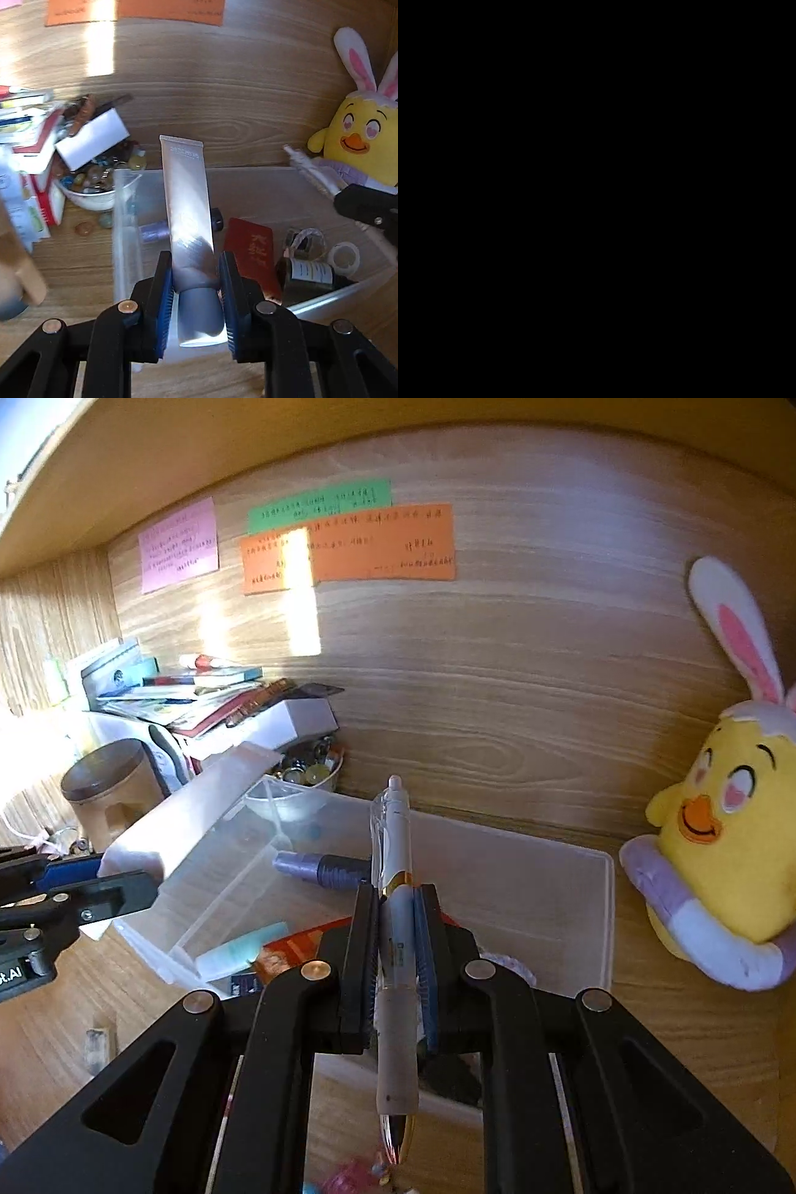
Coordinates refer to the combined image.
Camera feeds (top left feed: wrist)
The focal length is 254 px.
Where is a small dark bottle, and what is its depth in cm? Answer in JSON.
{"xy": [307, 271], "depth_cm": 20.3}
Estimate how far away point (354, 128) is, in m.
0.305
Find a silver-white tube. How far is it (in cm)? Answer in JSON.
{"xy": [188, 201], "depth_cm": 13.3}
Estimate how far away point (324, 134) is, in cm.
38.8
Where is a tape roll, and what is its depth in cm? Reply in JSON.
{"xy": [345, 257], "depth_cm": 23.7}
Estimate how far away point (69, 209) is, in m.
0.287
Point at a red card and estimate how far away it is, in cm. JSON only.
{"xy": [250, 253], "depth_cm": 25.1}
